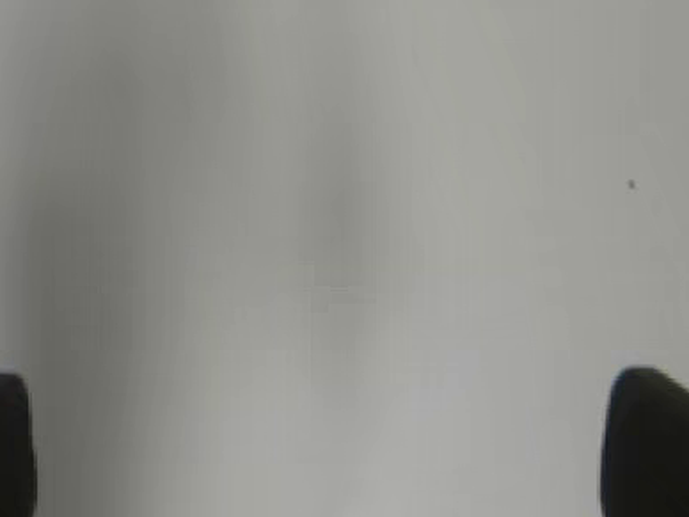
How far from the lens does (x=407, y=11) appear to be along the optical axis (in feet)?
1.084

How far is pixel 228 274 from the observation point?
31.9 cm

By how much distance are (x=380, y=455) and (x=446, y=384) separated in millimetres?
35

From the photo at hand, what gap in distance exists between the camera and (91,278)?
319 millimetres

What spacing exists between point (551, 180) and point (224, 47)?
13.3 centimetres

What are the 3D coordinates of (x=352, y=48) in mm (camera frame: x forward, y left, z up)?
(329, -3, 80)

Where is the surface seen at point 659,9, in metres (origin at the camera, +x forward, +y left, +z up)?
(0.335, -0.120, 0.095)

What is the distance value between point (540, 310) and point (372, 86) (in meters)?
0.104

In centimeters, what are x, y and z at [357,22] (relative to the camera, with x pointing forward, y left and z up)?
(32.9, -0.5, 9.1)

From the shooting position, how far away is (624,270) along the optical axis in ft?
1.080

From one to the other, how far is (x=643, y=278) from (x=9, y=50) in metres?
0.249

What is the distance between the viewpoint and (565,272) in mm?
327

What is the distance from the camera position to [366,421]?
0.326m

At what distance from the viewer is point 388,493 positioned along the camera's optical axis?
325 mm

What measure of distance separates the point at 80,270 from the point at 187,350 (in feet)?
0.161

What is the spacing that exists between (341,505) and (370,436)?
0.026 metres

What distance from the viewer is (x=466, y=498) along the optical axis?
32.7cm

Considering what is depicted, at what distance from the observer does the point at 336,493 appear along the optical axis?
1.063 feet
